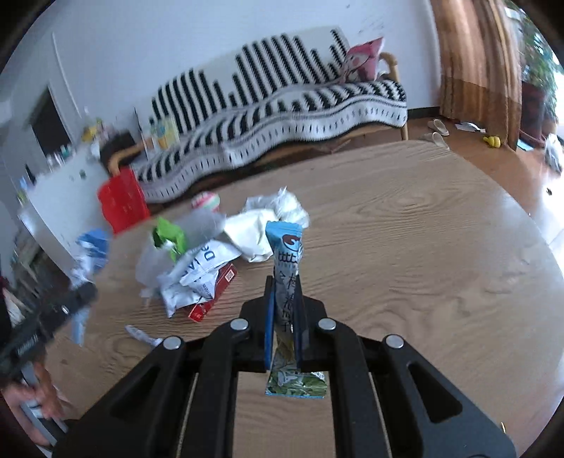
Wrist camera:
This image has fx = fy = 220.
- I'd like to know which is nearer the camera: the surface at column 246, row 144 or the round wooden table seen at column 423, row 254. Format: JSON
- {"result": "round wooden table seen at column 423, row 254"}
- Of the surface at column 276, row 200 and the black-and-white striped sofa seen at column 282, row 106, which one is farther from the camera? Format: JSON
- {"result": "black-and-white striped sofa seen at column 282, row 106"}
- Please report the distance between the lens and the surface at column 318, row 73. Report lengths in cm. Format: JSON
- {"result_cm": 111.2}
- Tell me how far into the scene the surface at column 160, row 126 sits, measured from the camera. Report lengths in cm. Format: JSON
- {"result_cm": 121.6}
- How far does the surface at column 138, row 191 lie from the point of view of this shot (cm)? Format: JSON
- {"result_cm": 89.8}
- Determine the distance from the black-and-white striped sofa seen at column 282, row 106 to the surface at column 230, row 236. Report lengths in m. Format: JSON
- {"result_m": 0.856}
